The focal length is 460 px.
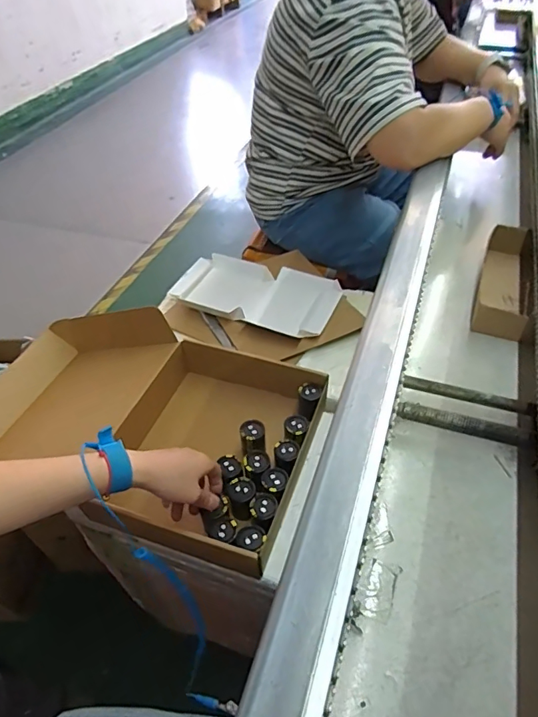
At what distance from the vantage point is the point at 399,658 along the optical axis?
1.192ft

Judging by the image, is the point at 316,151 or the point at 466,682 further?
the point at 316,151

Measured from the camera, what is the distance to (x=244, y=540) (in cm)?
51.5

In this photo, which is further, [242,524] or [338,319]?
[338,319]

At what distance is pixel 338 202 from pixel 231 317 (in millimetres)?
382

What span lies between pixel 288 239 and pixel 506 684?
0.94 meters

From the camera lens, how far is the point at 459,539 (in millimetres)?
435

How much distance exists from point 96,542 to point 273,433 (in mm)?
304

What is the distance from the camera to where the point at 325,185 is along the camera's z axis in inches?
41.00

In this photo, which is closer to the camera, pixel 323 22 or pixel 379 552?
pixel 379 552

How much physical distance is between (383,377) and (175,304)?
0.56 m

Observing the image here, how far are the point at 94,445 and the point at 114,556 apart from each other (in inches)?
11.83

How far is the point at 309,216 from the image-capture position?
1.05 meters

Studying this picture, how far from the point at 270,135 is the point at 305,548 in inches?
35.87

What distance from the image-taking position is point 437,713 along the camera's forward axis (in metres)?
0.33

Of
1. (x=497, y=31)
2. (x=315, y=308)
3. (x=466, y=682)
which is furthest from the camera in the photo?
(x=497, y=31)

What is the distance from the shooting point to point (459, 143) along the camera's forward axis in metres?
0.80

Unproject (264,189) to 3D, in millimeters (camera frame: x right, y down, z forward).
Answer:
(-10, -370, 1073)

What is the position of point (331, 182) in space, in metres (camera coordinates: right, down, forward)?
(0.136, -0.374, 1.038)

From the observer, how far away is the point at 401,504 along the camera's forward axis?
46.4 cm

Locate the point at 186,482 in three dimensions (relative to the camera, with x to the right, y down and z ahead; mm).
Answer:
(-89, 133, 486)

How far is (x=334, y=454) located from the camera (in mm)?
377

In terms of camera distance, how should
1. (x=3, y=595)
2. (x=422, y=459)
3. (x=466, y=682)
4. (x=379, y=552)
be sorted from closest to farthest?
1. (x=466, y=682)
2. (x=379, y=552)
3. (x=422, y=459)
4. (x=3, y=595)
